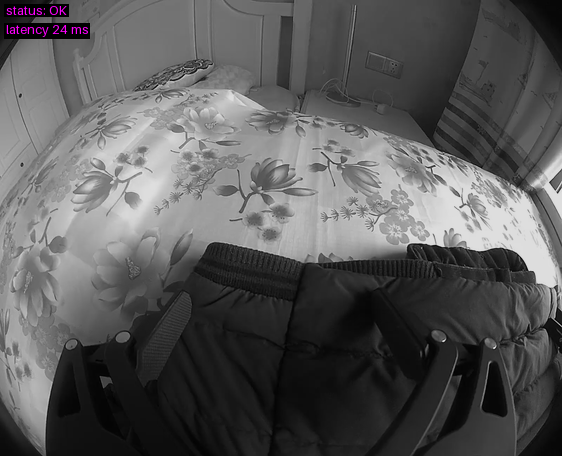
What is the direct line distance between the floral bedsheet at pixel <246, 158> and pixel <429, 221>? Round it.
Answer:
21 cm
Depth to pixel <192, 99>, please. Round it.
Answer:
26 cm
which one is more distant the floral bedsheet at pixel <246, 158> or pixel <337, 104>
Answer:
Pixel <337, 104>
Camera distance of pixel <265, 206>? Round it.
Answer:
19 cm
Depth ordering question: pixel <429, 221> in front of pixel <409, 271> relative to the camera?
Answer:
Nope
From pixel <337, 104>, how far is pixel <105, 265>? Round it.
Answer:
87 cm
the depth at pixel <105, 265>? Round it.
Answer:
14 cm
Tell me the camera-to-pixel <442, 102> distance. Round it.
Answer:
70 cm
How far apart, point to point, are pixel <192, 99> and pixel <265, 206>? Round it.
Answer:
22 cm
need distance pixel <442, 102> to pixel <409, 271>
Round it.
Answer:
113 cm
